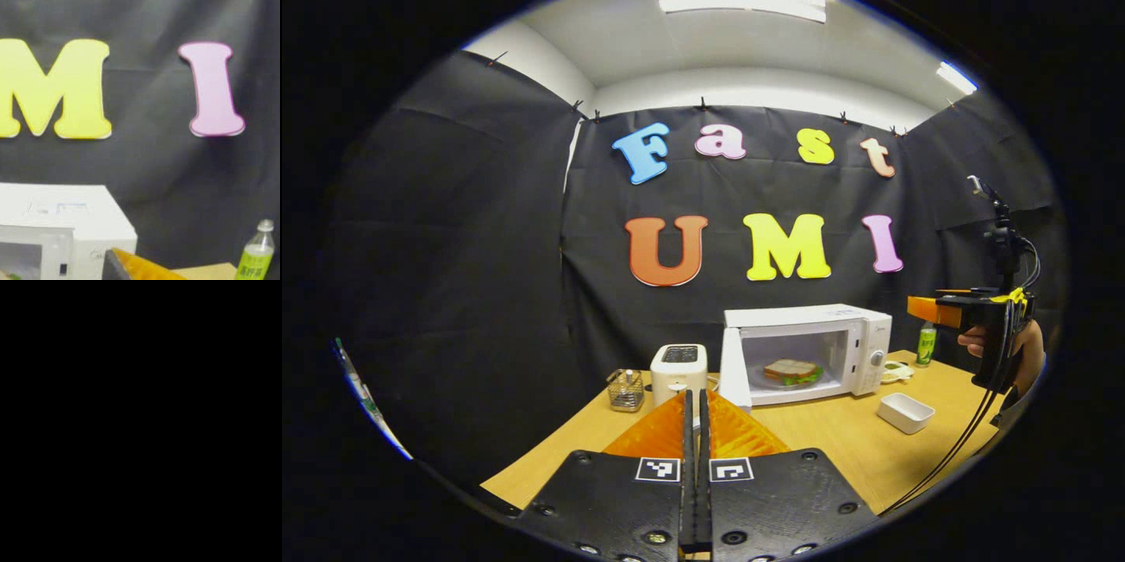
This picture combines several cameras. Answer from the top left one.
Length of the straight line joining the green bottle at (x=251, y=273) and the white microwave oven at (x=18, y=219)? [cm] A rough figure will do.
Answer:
46 cm.
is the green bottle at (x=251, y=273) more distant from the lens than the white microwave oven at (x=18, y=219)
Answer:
Yes.
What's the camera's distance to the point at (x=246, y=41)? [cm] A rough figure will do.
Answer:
89 cm.
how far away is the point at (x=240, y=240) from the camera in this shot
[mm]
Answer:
888 mm.
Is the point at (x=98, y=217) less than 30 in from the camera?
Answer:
Yes.
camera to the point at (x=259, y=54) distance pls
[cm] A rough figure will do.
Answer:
90 cm.
